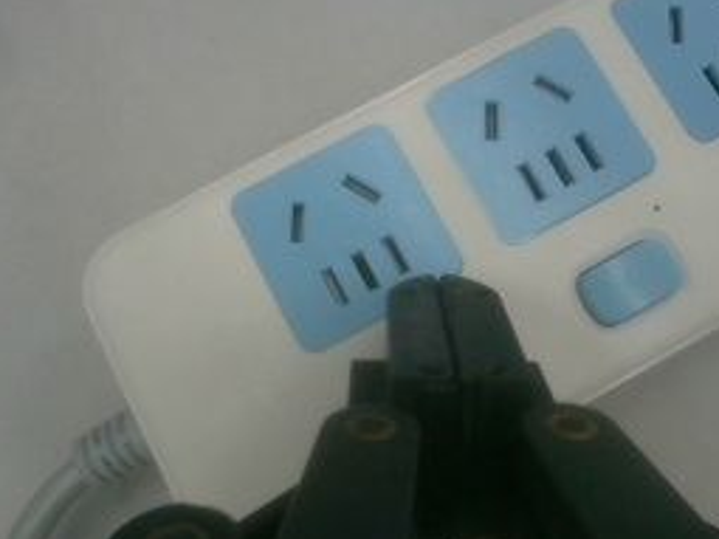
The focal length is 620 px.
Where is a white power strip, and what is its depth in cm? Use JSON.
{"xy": [666, 148], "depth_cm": 11.6}
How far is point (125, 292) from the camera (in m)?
0.114
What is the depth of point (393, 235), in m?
0.114
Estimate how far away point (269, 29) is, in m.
0.153
